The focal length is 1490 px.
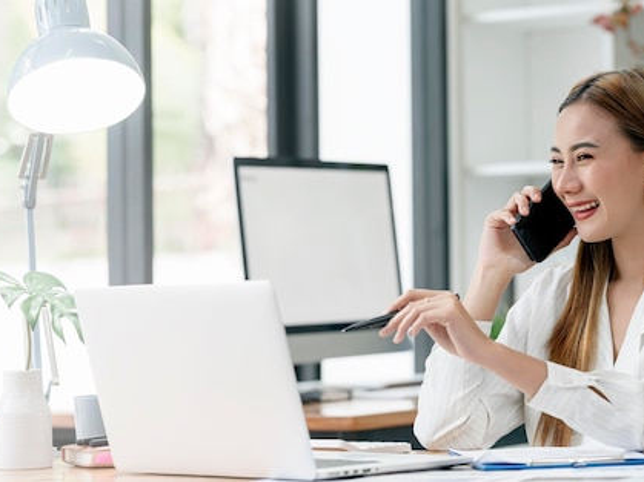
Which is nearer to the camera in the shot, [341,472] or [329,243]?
[341,472]

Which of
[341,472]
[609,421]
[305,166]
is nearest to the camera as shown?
[341,472]

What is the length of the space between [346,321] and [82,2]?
1.30 m

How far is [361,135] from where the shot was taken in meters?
4.45

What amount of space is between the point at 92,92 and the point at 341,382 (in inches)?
56.4

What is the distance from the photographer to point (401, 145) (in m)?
4.62

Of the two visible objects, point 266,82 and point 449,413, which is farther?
point 266,82

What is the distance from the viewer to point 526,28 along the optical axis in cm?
477

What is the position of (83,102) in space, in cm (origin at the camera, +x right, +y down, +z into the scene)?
(-38, -22, 239)

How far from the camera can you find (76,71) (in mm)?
2375

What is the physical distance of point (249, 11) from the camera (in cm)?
403

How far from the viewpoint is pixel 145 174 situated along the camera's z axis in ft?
11.6

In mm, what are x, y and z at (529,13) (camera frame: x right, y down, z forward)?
(633, -696, 4549)

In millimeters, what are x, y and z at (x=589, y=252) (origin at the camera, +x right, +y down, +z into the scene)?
(448, 19, 2498)

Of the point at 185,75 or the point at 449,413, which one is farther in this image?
the point at 185,75

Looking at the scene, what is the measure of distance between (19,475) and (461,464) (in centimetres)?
61

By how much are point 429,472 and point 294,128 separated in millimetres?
2375

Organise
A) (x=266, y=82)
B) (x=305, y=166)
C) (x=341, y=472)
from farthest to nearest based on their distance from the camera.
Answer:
1. (x=266, y=82)
2. (x=305, y=166)
3. (x=341, y=472)

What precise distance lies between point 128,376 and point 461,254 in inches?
110

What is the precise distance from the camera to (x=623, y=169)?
2.36 metres

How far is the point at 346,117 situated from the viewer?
4.37 m

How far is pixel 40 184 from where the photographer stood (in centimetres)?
330

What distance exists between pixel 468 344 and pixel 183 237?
1747 millimetres
